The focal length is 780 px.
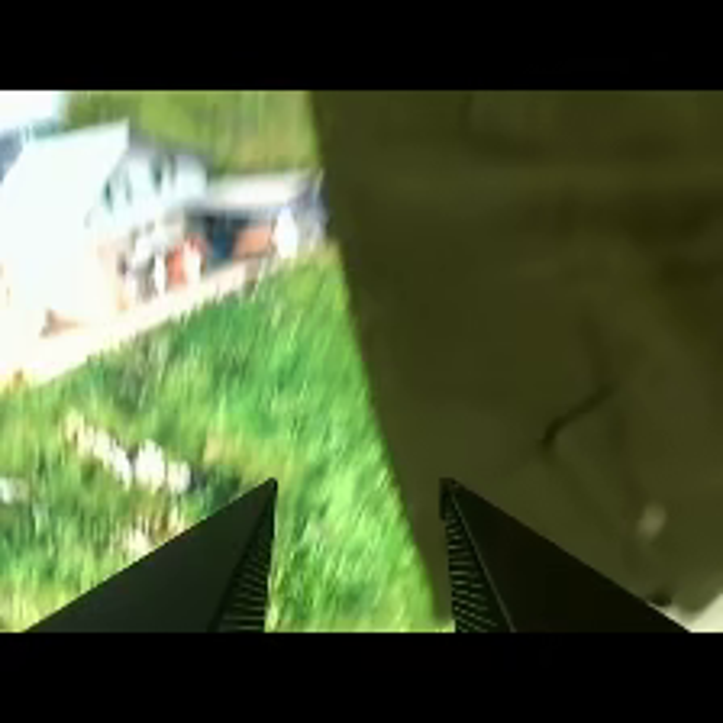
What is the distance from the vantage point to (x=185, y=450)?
42.8 centimetres

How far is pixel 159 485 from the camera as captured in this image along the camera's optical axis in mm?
422

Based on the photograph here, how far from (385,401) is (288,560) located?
0.340ft

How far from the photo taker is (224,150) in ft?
1.53

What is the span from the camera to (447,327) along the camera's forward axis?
0.46m

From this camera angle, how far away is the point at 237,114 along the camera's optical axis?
471 millimetres

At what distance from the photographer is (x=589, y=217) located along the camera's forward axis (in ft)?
1.59

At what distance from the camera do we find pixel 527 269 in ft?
1.55

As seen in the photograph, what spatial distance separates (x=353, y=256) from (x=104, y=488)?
0.19 metres

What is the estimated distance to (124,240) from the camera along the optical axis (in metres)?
0.45

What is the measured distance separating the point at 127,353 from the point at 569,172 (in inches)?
11.59

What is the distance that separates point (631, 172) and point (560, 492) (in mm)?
212

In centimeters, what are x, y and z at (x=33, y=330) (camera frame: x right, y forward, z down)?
(-16.8, 42.9, -2.4)

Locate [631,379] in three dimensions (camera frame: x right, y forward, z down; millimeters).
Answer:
(176, 464, 3)

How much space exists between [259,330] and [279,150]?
4.50 inches

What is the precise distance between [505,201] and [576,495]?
0.602ft

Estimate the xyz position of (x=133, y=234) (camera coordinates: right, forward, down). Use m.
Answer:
(-0.117, 0.447, -0.081)

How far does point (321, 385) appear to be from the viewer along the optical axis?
443 millimetres
